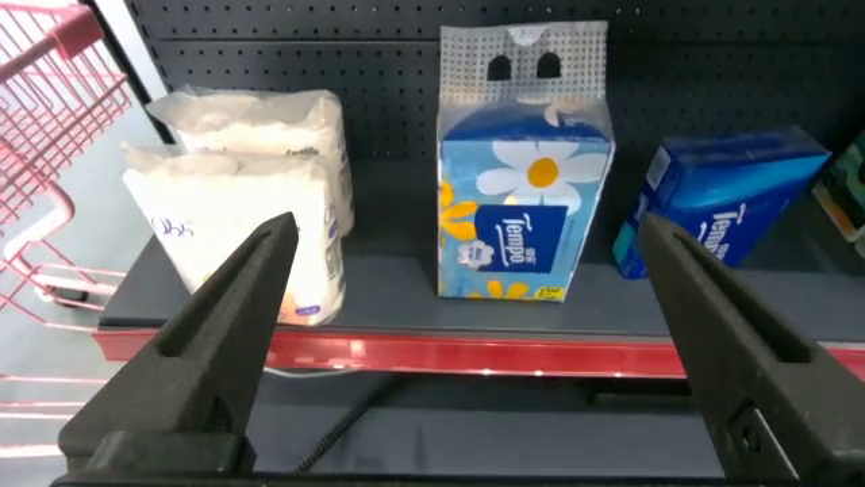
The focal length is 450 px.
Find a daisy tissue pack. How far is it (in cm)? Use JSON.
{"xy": [208, 195], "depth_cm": 36.6}
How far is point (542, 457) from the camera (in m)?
0.76
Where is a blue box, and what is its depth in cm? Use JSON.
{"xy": [725, 180], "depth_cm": 40.8}
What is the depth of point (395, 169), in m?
0.62
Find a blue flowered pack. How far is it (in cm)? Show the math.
Position in the image: (527, 146)
Opposite edges: (438, 161), (610, 161)
Size in pixels = 610 - 438 = 172 px
Physical size ≈ 13.2 cm
Depth = focal length × physical size / size in pixels = 450 × 13.2 / 172 = 34.5 cm
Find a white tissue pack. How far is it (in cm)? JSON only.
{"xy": [235, 121], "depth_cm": 42.5}
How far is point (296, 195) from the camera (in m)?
0.36
